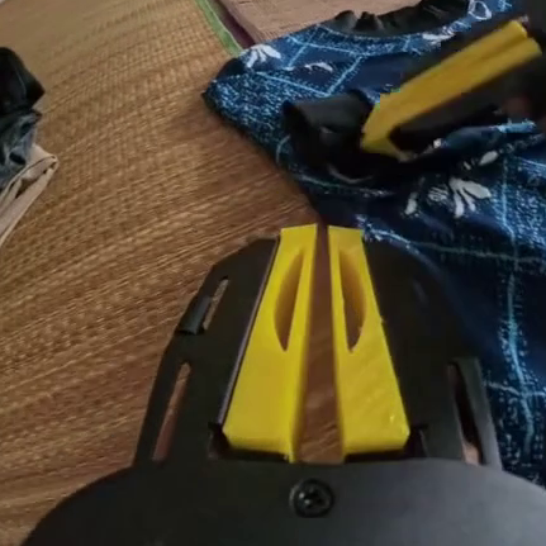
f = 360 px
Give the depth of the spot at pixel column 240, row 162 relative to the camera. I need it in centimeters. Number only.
33.6
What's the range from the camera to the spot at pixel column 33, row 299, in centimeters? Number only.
31.2
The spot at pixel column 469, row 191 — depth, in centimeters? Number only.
28.6
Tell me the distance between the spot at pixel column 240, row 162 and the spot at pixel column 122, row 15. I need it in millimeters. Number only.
582
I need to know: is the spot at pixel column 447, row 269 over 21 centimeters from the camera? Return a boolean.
true
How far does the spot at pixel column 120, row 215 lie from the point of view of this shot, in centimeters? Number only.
33.2
